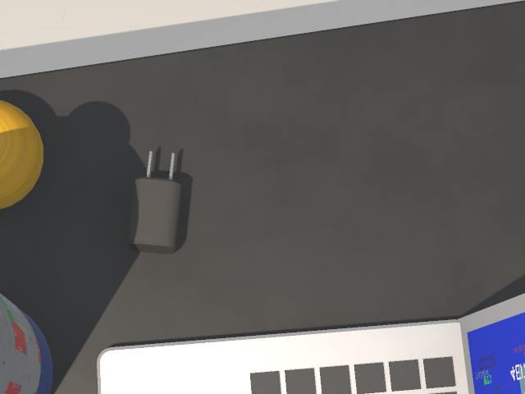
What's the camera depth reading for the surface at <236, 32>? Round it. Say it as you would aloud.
One hundred thirty-eight centimetres.

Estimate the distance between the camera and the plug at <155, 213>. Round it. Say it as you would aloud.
Sixty-four centimetres.

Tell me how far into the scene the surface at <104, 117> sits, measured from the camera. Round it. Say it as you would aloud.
Sixty-eight centimetres.

